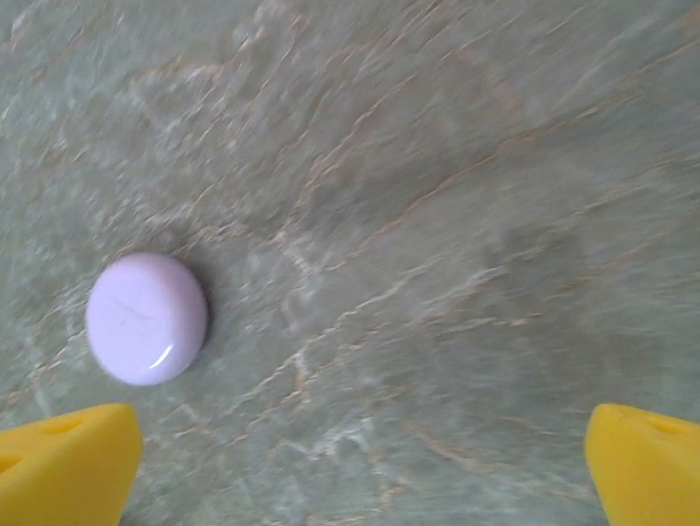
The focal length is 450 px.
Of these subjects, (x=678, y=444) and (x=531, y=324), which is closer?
(x=678, y=444)

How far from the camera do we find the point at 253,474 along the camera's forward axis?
0.169m

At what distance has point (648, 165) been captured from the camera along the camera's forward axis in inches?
4.84

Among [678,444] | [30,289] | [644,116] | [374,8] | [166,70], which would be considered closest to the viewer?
[678,444]

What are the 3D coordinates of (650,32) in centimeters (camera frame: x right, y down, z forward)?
(8.5, -6.5, 12.3)

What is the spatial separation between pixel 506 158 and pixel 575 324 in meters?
0.054

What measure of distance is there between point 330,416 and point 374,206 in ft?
0.243

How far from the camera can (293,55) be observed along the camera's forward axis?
0.164 metres

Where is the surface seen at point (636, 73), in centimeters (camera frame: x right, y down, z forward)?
(8.2, -5.4, 12.4)

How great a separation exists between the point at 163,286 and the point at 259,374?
1.86 inches

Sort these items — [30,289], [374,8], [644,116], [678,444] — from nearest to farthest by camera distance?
[678,444], [644,116], [374,8], [30,289]

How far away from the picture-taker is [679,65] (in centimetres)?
12.0

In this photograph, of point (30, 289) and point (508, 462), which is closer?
point (508, 462)

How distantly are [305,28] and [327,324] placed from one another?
10.7 cm

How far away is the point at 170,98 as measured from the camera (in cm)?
18.5

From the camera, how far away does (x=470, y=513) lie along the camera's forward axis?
0.460ft

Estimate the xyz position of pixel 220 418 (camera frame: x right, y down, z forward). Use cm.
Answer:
(-5.0, 6.0, 17.4)

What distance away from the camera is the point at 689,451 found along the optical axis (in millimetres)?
68

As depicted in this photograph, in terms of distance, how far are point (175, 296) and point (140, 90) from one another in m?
0.094

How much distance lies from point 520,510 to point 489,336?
2.08 inches

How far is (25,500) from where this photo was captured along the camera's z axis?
2.57 inches

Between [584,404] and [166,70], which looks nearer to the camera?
[584,404]

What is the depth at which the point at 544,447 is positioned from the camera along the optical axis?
0.435 feet
